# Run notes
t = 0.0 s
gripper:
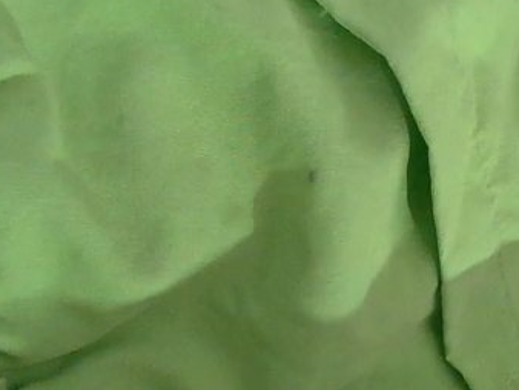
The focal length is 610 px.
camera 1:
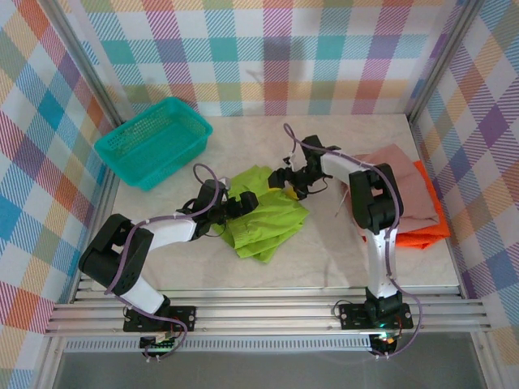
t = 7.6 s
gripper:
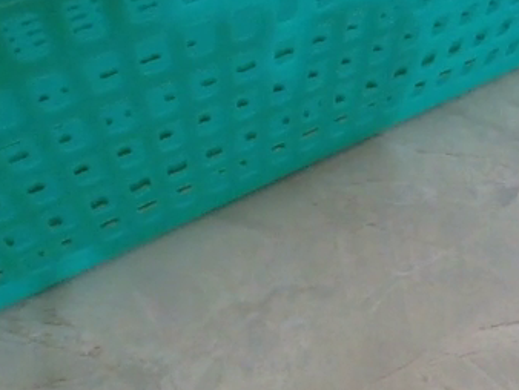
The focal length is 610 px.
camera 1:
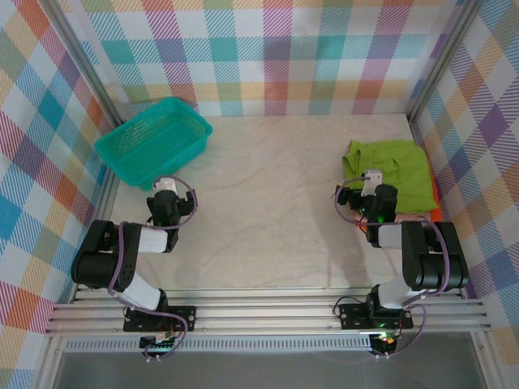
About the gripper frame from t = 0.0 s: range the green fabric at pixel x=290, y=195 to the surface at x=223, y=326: 27 mm
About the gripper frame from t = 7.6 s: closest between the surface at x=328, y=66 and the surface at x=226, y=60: the surface at x=226, y=60
